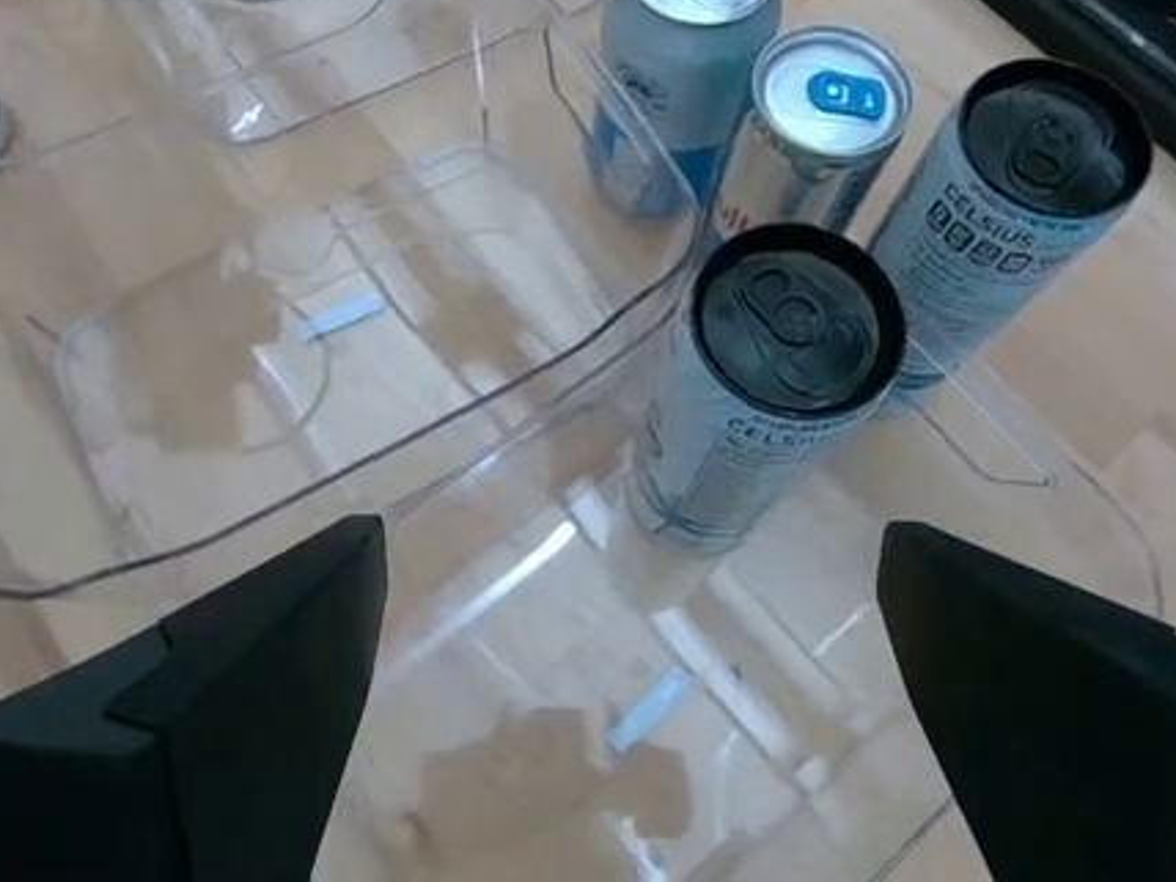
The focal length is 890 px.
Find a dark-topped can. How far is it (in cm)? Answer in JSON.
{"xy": [1023, 185], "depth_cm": 24.4}
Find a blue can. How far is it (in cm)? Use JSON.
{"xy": [693, 4], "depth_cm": 30.8}
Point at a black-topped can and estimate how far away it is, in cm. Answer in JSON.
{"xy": [784, 336], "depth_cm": 22.3}
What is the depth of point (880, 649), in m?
0.35
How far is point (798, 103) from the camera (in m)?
0.28
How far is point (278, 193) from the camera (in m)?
0.42
